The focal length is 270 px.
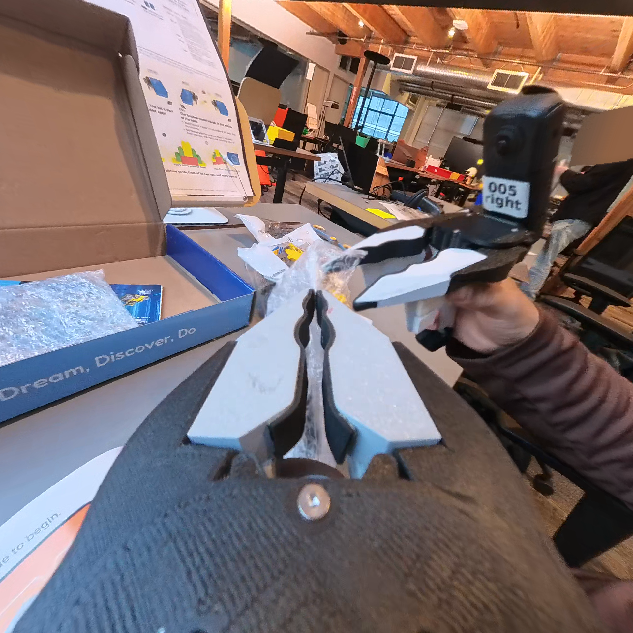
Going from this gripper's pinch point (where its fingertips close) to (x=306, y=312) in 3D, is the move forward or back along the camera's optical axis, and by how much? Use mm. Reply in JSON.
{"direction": "back", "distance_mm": 38}

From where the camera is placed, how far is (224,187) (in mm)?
581

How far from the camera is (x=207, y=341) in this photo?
0.333 metres

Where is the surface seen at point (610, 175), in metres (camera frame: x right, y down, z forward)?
(2.012, -0.966, 1.816)

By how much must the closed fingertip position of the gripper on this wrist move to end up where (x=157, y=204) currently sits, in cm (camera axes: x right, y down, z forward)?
(-25.7, -16.5, 27.6)

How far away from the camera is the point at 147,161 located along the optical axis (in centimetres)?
40.3

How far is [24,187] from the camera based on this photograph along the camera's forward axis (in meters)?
0.319

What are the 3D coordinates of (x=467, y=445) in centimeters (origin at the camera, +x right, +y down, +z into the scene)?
(3.6, 3.1, 6.3)

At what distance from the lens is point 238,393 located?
7.6 cm

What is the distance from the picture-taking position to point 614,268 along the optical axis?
7.382 feet

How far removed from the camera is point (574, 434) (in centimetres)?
26.3

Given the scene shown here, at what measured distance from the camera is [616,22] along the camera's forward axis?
418.7cm

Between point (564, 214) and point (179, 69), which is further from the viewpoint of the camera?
point (564, 214)

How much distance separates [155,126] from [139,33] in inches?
5.80

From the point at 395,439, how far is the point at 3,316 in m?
0.360

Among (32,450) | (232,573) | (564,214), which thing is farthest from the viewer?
(564,214)

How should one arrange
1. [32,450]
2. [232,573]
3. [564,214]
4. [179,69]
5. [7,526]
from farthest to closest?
[564,214] > [179,69] > [32,450] > [7,526] > [232,573]

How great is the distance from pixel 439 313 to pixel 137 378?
303mm

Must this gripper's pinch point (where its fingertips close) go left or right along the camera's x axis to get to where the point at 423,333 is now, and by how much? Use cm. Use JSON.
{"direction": "right", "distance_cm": 11.1}

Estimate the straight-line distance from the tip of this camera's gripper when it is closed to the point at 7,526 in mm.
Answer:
216

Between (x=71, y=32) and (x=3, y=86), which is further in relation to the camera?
(x=71, y=32)

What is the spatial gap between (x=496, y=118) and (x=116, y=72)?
0.487 meters

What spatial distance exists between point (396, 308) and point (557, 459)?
0.320 meters

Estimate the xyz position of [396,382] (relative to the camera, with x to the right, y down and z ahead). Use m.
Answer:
(0.024, 0.020, 0.079)

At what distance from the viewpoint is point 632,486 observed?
25.8cm

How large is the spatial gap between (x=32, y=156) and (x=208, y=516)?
0.484 metres

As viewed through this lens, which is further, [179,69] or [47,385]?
[179,69]
